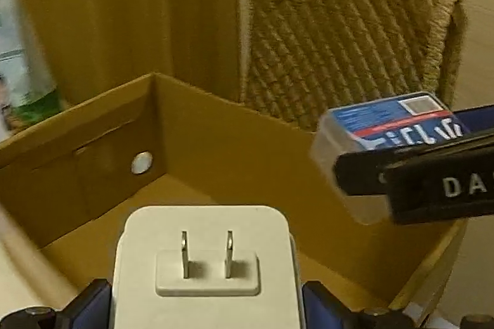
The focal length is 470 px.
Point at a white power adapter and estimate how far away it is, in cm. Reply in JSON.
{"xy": [207, 314], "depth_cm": 12.8}
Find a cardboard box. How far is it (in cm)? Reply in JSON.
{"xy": [62, 186], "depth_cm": 44.4}
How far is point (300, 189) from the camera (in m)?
0.396
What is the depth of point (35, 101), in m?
0.559
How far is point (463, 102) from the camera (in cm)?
72.6
